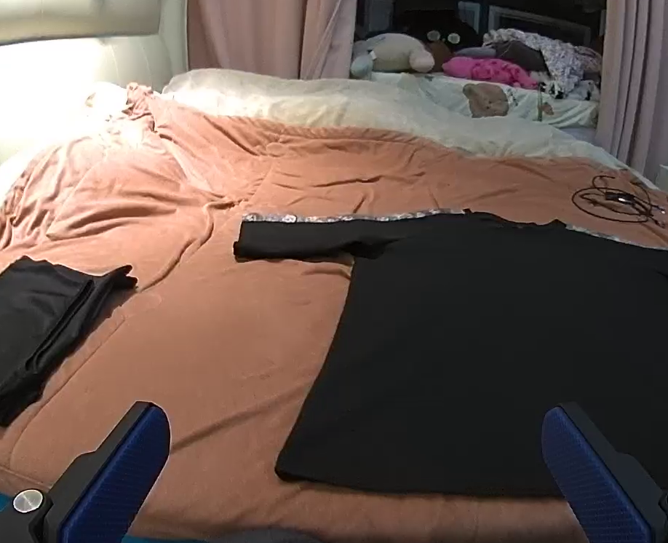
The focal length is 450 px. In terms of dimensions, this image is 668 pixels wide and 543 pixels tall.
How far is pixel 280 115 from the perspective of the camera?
118.1cm

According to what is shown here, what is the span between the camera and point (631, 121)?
151.0cm

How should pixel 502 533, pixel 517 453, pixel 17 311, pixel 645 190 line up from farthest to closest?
pixel 645 190
pixel 17 311
pixel 517 453
pixel 502 533

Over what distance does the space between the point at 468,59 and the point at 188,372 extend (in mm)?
1920

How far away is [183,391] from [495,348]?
0.313 m

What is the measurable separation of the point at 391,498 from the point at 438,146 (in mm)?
1040

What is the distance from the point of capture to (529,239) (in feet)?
2.243

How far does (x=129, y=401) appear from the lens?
36.8 cm

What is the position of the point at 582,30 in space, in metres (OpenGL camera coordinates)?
(1.476, 1.451, -2.103)

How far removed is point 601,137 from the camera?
1.608m

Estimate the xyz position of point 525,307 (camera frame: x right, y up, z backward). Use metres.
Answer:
(0.233, -0.044, -0.512)

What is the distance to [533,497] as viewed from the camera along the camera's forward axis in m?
0.271

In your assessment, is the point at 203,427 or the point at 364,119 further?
the point at 364,119

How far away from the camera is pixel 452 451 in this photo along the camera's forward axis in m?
0.311

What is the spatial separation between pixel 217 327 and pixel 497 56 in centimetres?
189.0

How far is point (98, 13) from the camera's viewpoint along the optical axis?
3.572ft

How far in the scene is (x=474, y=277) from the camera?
1.884ft

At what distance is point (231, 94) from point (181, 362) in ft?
3.544

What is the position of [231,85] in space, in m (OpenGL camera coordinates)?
(-0.340, 0.612, -1.363)

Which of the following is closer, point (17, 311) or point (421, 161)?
point (17, 311)

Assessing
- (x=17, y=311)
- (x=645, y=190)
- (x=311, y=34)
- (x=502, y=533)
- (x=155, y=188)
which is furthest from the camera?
(x=311, y=34)

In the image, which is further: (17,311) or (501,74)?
(501,74)

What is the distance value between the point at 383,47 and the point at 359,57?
12.3cm
